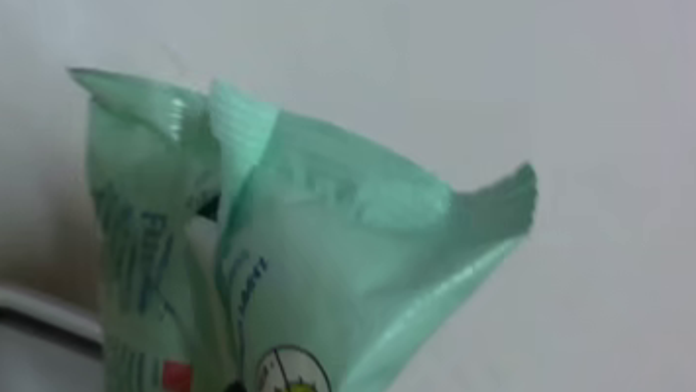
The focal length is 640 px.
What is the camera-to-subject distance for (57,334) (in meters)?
0.24

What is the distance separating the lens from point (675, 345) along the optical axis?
0.31 metres

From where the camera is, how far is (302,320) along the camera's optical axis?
0.251 ft

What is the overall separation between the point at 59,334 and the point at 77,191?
2.42 inches

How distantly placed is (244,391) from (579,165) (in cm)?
20.3

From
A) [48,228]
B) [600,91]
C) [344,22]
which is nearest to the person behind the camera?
[344,22]

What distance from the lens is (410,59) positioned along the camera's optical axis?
0.23 meters

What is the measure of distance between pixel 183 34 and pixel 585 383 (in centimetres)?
24.7

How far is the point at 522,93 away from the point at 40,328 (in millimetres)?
201

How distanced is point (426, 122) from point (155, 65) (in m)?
0.10

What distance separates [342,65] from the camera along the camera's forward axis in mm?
225

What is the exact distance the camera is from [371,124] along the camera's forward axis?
0.24m

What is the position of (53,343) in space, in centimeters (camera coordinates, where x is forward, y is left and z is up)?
(23.5, 11.4, -5.7)

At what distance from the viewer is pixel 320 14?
21.6 centimetres

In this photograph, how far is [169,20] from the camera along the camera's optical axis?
21.7cm

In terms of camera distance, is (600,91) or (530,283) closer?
(600,91)

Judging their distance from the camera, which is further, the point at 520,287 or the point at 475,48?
the point at 520,287

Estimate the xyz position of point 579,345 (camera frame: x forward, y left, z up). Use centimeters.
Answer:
(30.5, -10.5, -6.9)

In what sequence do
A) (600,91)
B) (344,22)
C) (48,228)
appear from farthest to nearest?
(48,228), (600,91), (344,22)

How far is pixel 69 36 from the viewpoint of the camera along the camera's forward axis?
8.71 inches

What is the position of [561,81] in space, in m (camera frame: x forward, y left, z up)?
(0.239, -0.076, 0.041)

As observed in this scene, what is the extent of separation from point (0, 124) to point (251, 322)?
215mm

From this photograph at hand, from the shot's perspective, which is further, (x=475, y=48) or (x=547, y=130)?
(x=547, y=130)
